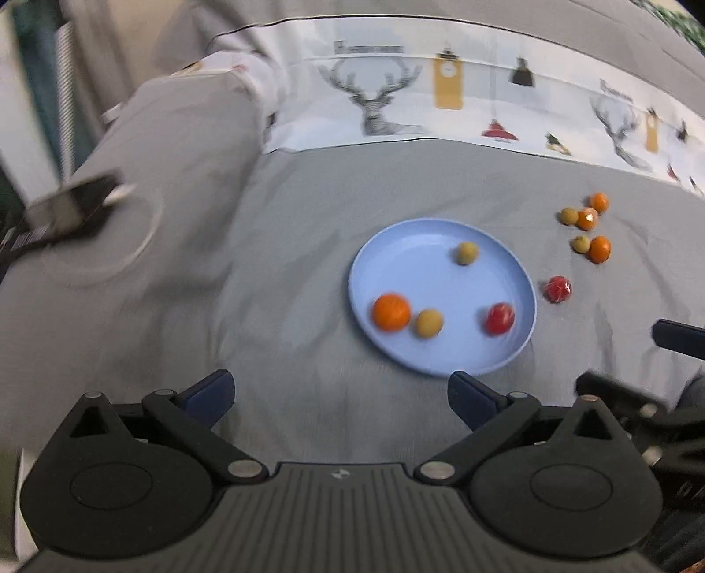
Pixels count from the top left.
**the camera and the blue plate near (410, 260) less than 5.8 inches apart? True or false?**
False

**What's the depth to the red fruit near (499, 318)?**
Approx. 11.7 inches

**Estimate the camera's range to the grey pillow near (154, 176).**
Approx. 9.9 inches

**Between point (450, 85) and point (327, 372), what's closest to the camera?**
Point (327, 372)

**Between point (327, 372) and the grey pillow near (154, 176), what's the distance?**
Approx. 9.6 inches

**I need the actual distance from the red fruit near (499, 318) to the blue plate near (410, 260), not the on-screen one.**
Approx. 4.8 inches

